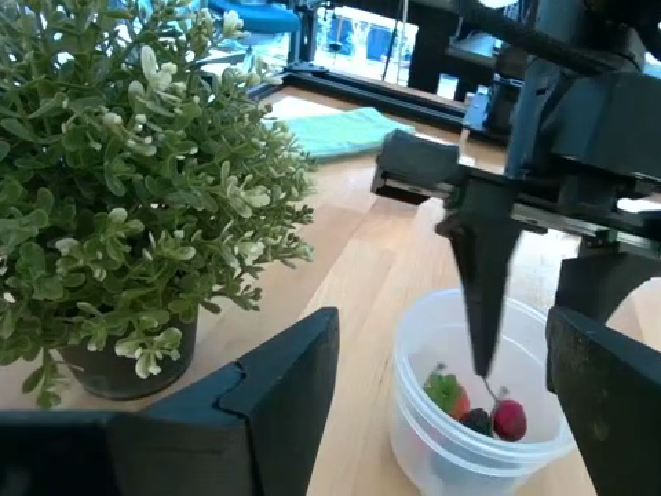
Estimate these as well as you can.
Does moving the plant near (x=131, y=185) a short way to the right in the image take it farther from the dark berry near (x=479, y=419)? No
Picture this frame reflected across its horizontal center line. On which side of the plant near (x=131, y=185), left or right, does the dark berry near (x=479, y=419) land? Right
Does the red strawberry near (x=510, y=419) come before or after the image centre in a left-to-right scan? After
To tap the red strawberry near (x=510, y=419) on the edge farthest from the gripper, which edge should the gripper aim for, right or left as seen by the camera? Right
